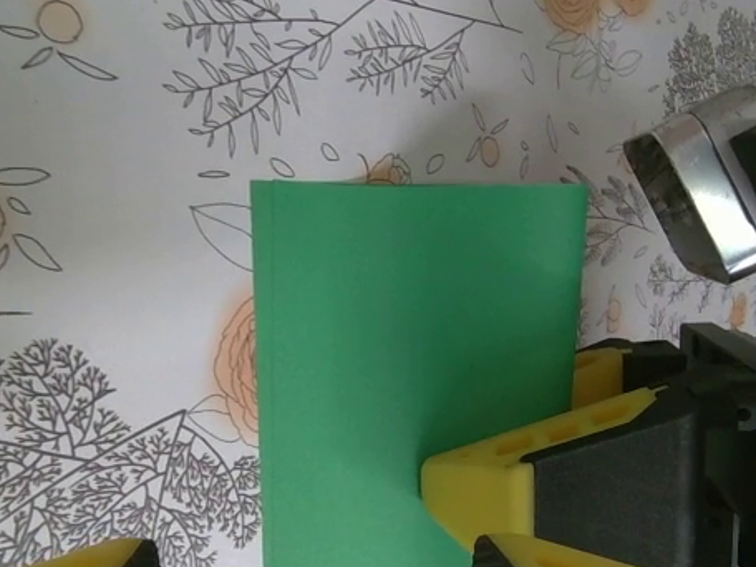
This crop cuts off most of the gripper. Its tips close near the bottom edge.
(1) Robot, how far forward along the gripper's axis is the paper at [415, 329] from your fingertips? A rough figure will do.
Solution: 8 centimetres
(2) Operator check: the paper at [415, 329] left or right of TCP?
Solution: Right
